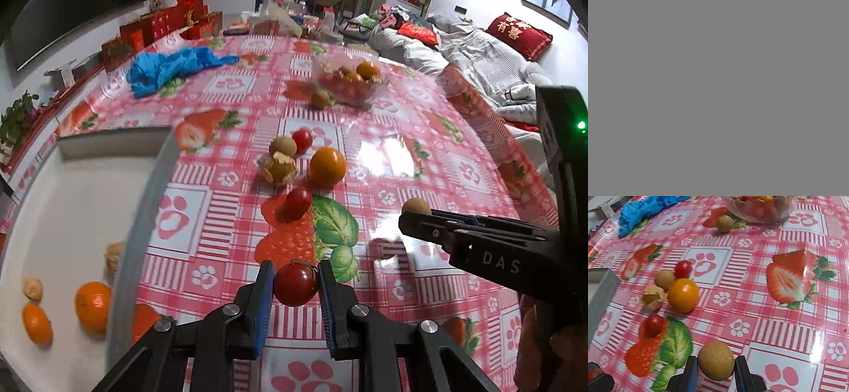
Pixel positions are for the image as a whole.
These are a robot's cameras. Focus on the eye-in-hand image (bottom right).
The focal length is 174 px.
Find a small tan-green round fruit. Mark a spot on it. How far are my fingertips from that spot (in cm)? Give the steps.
Where the fingertips would meet: pixel (716, 366), depth: about 12.9 cm
Small tan-green round fruit: pixel (716, 361), depth: about 10.9 cm
Forward = object depth - fingertip depth = 10.9 - 12.9 = -2.0 cm
Right of the fingertips: about 0.0 cm
Down from the fingertips: about -0.9 cm
Total distance = sqrt(forward^2 + right^2 + down^2) = sqrt((-2.0)^2 + 0.0^2 + (-0.9)^2) = 2.2 cm
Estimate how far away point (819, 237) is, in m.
0.189
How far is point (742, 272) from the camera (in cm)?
19.7
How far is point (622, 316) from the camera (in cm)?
22.3
